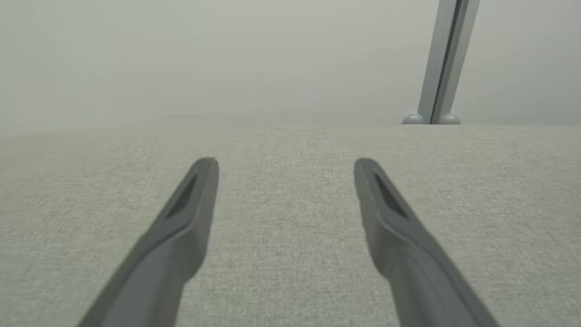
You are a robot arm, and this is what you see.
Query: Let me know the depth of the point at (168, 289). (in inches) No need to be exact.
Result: Estimated at 3 in.
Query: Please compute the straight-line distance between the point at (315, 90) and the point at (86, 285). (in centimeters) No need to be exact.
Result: Best guess: 53 cm.
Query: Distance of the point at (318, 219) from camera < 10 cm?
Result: No
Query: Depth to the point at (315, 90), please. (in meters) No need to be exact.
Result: 0.68 m, roughly.
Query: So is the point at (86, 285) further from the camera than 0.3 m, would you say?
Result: No
